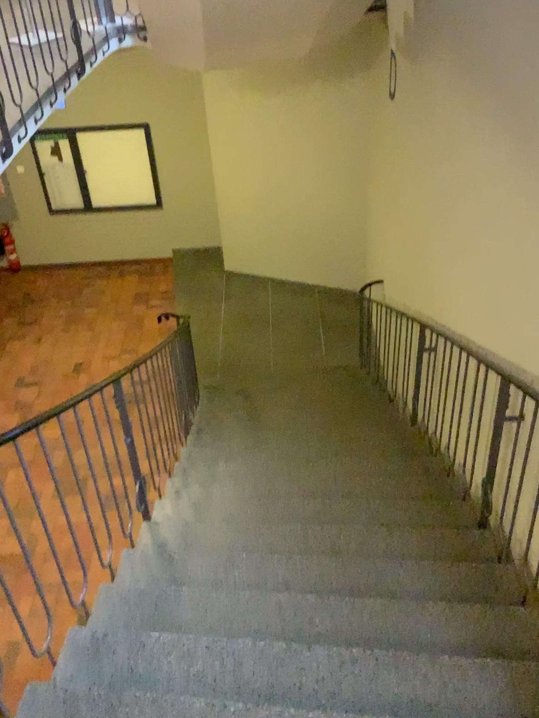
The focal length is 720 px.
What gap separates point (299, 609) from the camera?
2648 mm

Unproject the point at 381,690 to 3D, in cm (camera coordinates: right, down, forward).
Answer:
(33, 99, 221)

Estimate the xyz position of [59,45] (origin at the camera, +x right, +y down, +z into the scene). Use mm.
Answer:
(-1377, -2059, 4624)

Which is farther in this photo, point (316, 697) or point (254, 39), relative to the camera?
point (254, 39)

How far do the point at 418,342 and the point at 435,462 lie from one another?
84cm

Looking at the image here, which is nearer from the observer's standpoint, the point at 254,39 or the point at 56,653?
the point at 56,653

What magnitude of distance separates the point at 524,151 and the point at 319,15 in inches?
81.8

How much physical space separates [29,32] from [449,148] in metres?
2.51

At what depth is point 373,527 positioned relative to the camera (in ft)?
11.2

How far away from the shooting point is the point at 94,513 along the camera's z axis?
9.19 feet

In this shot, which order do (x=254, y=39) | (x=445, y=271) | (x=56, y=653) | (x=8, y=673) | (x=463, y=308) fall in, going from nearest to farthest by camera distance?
(x=8, y=673) < (x=56, y=653) < (x=463, y=308) < (x=445, y=271) < (x=254, y=39)

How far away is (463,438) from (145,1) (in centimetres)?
302

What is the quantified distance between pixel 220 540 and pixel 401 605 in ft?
3.06

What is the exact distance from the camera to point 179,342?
4940mm

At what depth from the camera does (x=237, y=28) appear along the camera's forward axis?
4382mm

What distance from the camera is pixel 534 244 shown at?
274cm

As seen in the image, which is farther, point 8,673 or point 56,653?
point 56,653

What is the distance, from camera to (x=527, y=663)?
2.36 metres

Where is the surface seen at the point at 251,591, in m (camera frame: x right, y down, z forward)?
(-0.07, 0.89, 2.79)

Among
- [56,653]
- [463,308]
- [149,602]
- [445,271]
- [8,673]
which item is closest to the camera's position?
[8,673]

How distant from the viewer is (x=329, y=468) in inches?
170

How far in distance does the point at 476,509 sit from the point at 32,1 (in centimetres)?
378

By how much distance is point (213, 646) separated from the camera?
2.41m
